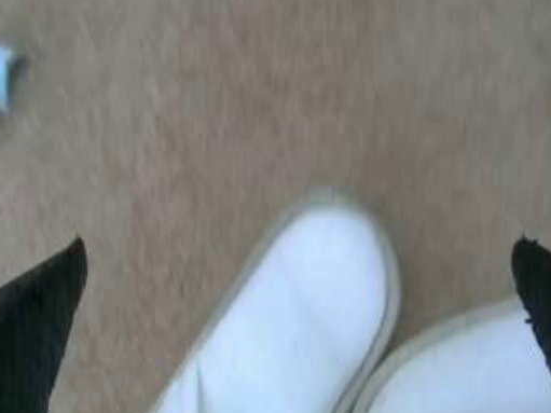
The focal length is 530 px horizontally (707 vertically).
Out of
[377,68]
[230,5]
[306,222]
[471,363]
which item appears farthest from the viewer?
[230,5]

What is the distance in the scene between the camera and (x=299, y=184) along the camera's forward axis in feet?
1.022

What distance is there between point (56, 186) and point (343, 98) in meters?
0.210

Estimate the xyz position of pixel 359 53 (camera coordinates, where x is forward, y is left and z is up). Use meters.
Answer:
(0.327, -0.051, 0.070)

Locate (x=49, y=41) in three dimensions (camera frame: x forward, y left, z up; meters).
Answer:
(0.423, 0.185, 0.100)

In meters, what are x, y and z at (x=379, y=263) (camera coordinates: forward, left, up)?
(0.261, -0.051, -0.022)

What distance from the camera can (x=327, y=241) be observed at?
0.268m

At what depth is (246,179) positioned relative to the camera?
1.063ft

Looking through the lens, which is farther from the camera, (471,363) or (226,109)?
(226,109)

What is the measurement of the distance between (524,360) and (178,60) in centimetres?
26.4

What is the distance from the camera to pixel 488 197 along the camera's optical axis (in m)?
0.275

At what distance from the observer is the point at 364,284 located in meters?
0.259

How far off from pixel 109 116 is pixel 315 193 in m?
0.166

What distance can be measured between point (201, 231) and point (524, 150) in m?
0.186

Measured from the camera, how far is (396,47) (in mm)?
320

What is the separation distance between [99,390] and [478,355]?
0.218 m

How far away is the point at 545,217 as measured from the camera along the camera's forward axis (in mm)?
264

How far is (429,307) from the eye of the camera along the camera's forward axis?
0.266 m

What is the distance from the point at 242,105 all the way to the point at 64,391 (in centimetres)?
17.9

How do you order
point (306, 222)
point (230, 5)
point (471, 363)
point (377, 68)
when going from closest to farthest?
point (471, 363) → point (306, 222) → point (377, 68) → point (230, 5)

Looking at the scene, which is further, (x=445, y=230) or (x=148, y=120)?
(x=148, y=120)

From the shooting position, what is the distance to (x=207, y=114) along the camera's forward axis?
13.74 inches
